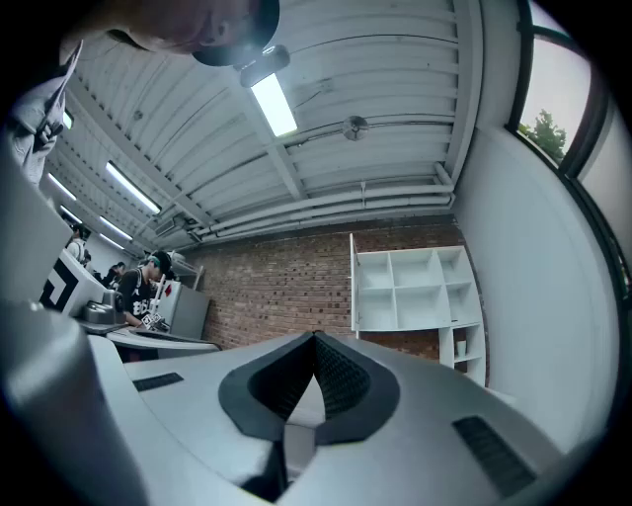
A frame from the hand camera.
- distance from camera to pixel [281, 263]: 1.87 m
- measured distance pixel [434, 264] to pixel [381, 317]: 0.66 m
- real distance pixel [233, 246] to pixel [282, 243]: 1.00 m
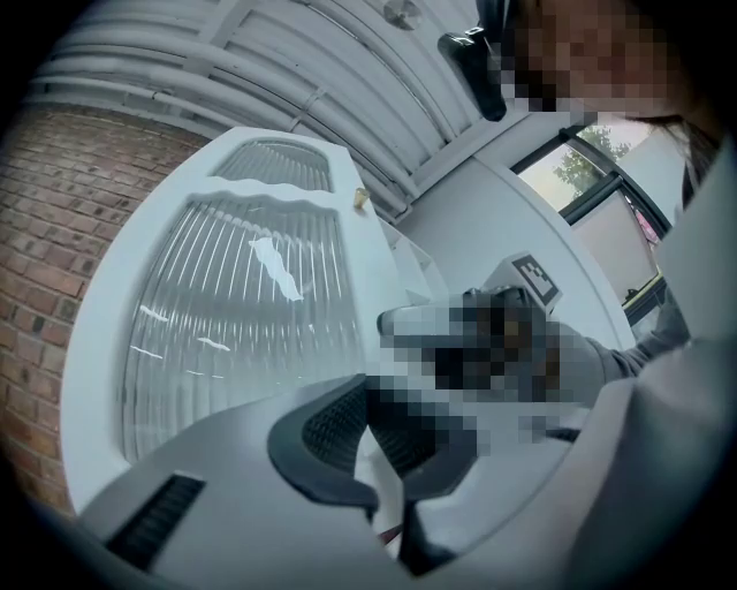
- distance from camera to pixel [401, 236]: 0.74 m
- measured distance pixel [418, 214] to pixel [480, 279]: 0.83 m
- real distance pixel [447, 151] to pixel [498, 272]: 1.74 m
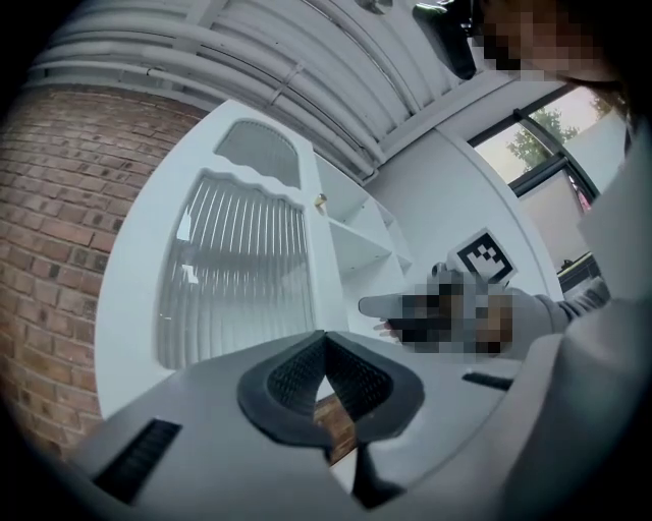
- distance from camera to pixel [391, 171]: 1.36 m
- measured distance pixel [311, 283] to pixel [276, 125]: 0.47 m
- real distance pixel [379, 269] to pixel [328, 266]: 0.43 m
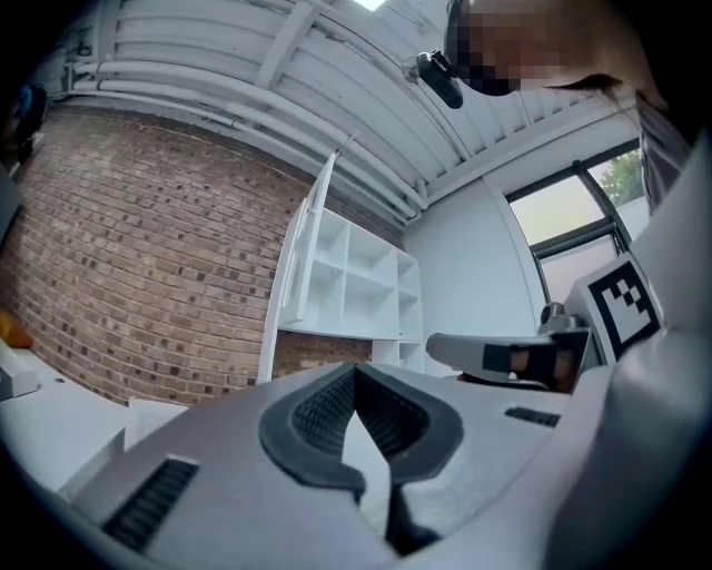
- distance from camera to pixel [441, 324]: 1.36 m
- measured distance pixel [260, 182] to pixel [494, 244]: 1.86 m
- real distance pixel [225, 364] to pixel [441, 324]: 1.55 m
